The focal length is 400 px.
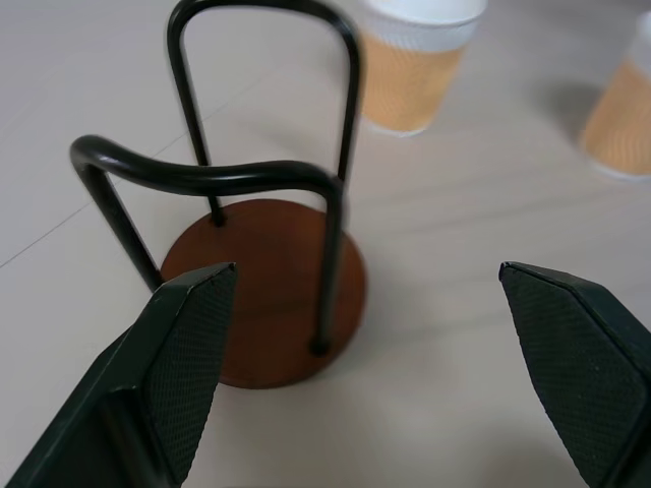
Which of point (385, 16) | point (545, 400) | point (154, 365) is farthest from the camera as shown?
point (385, 16)

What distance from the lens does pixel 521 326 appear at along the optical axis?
95 mm

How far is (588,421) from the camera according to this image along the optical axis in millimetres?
70

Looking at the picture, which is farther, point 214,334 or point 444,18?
point 444,18

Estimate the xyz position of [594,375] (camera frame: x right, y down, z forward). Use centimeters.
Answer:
(4.6, 2.2, 6.8)

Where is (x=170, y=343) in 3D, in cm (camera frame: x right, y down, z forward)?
(-2.6, 1.6, 6.6)

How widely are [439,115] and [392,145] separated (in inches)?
2.11

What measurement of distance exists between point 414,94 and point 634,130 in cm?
14.1

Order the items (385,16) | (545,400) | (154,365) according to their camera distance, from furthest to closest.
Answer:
(385,16) → (545,400) → (154,365)

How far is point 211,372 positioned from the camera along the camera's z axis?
0.276 ft

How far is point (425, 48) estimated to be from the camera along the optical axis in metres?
0.239

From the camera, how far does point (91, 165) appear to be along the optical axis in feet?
0.300

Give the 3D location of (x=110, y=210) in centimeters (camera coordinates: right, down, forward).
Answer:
(-6.0, -1.0, 11.1)

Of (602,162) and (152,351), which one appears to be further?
(602,162)

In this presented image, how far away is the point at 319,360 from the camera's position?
184 mm

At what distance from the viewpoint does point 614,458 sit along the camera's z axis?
0.208 ft

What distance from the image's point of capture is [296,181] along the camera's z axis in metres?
0.087

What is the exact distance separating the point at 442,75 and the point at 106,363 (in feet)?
0.865

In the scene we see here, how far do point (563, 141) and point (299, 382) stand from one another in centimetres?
26.4

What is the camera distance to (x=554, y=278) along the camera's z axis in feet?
0.274

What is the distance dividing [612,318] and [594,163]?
0.269 metres

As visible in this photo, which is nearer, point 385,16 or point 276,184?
point 276,184

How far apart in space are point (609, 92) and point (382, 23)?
155mm
